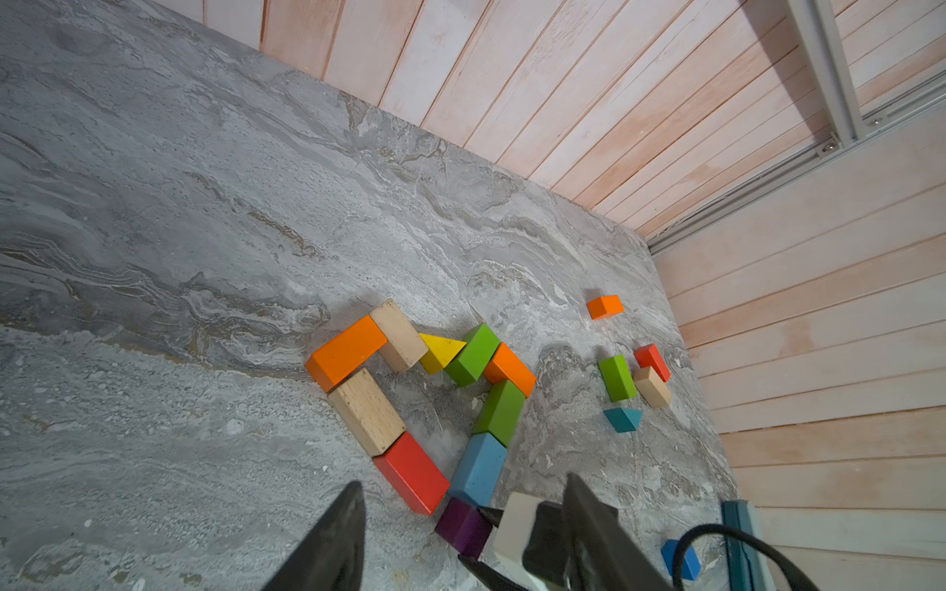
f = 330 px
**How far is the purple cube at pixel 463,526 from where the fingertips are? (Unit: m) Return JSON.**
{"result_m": 0.213}

